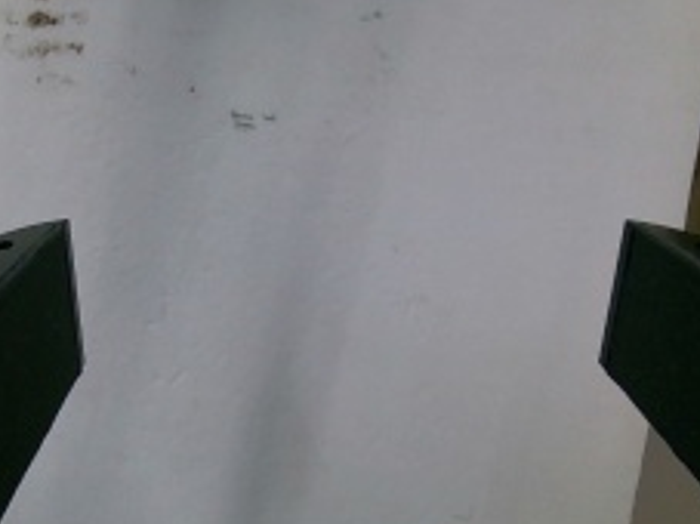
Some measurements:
Question: What's the distance to the point at <436, 420> from the camera position?
[a] 9.9 in
[b] 6.4 in
Answer: a

Question: Tell me whether the point at <636, 303> is closer to the camera than the point at <87, 297>.
[a] Yes
[b] No
Answer: a

Question: depth of the point at <405, 152>
[a] 6.2 in
[b] 9.6 in
Answer: b

Question: Say how far the point at <498, 238> is from the point at <636, 303>.
[a] 5.7 in
[b] 10.0 in
Answer: a

